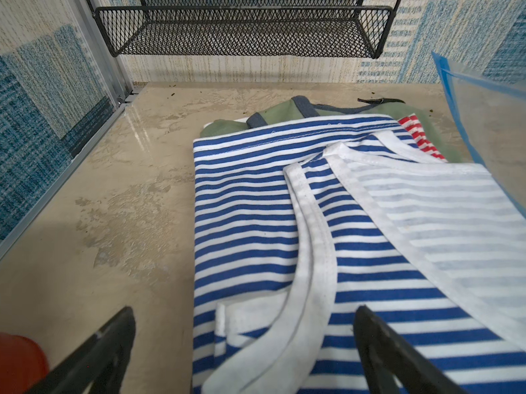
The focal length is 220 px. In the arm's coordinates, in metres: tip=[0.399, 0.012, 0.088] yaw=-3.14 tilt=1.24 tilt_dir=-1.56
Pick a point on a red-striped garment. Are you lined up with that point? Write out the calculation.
Red-striped garment: pixel (417, 134)
Spot straight below the gripper: (247, 330)
Offset right in the image ≈ 0.160 m
Offset up in the image ≈ 0.148 m
Image right, in the arm's axes = (cos(yaw), sin(yaw)) = (cos(-3.14), sin(-3.14)) = (-1.000, -0.002)
Image up, in the arm's axes = (-sin(yaw), cos(yaw)) = (0.002, -1.000)
Move = offset right · image right + offset up · image up = 0.160 · (-1.000, -0.002) + 0.148 · (0.002, -1.000) = (-0.160, -0.148) m
Goal = tip + move = (0.399, 0.012) + (-0.160, -0.148) = (0.239, -0.136) m
Length of the move = √((-0.160)² + (-0.148)²) = 0.218 m
Lined up (within 0.02 m)? 0.218 ≥ 0.02, so no
